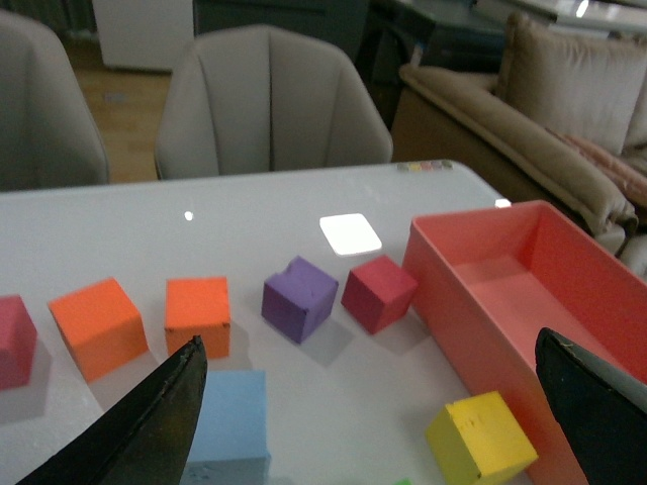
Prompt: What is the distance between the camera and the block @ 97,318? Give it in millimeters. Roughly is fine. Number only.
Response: 355

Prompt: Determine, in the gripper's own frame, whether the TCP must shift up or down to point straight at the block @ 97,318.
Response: down

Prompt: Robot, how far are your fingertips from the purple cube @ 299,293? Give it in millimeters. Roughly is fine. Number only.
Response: 323

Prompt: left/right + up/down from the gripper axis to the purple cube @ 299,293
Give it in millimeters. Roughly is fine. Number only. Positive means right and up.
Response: [-33, -183]

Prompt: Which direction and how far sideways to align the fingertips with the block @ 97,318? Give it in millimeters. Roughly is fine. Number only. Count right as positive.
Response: -209

